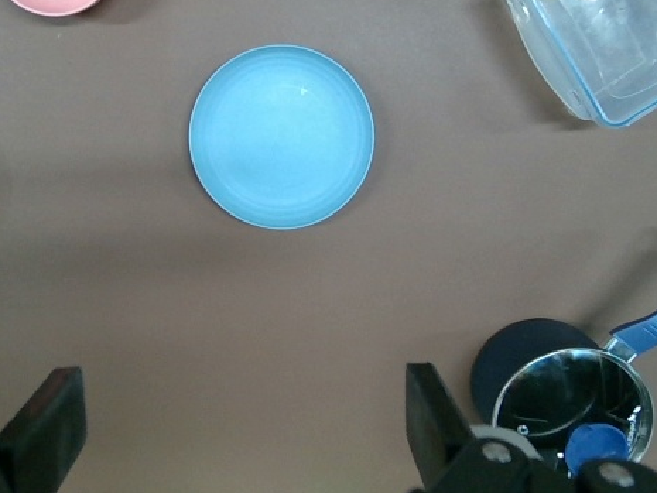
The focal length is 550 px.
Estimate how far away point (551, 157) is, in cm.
61.2
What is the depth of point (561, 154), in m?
0.611
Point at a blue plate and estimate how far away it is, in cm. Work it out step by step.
Position in the image: (281, 129)
Endpoints: (190, 137), (373, 137)
Span in pixels = 373 - 190 = 183 px
Physical span ≈ 20.2 cm
Depth = focal length · physical span / span in pixels = 550 · 20.2 / 183 = 60.7 cm
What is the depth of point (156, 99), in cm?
60.7
